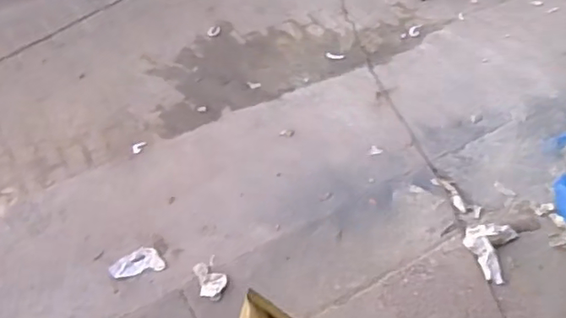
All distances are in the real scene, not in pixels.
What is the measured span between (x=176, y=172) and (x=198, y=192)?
0.17 m

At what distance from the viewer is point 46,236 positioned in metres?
2.12

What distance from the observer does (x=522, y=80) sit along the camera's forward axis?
2.62 meters

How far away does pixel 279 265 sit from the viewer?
183.8 centimetres

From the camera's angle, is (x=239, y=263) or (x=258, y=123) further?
(x=258, y=123)

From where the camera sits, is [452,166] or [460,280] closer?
[460,280]

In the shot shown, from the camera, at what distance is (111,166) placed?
7.871 ft

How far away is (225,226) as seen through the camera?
201.1 cm

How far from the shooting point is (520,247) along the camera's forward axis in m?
1.81

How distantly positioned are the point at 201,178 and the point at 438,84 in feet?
3.89

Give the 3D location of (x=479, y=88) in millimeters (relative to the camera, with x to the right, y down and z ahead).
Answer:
(882, -317, 2539)

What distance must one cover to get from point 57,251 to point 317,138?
3.575ft

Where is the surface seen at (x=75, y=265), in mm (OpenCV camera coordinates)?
(-717, 370, 1957)

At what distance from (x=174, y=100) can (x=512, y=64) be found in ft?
5.38

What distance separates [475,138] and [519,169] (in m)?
0.22

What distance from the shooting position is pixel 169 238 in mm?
2004

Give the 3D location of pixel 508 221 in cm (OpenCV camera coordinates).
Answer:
(74.2, 20.5, 186.5)

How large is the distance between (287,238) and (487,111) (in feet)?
3.41

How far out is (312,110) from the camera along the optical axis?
2564mm

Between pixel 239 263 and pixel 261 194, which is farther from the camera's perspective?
pixel 261 194

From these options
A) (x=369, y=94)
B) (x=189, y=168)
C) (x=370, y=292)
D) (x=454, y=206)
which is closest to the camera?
(x=370, y=292)

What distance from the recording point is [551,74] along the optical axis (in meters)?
2.61

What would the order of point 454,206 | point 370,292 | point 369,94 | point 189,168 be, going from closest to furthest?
point 370,292 < point 454,206 < point 189,168 < point 369,94
